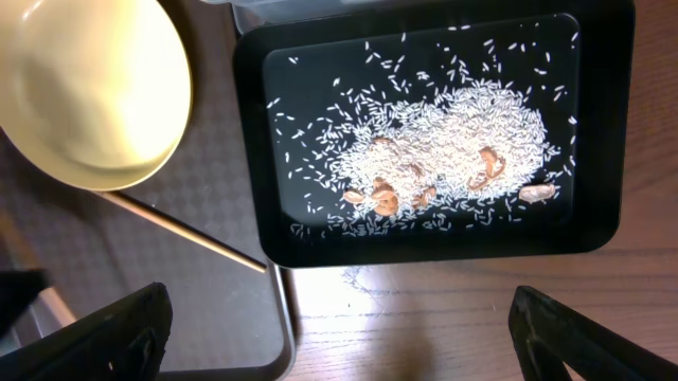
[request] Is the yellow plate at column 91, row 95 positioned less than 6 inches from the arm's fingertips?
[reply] no
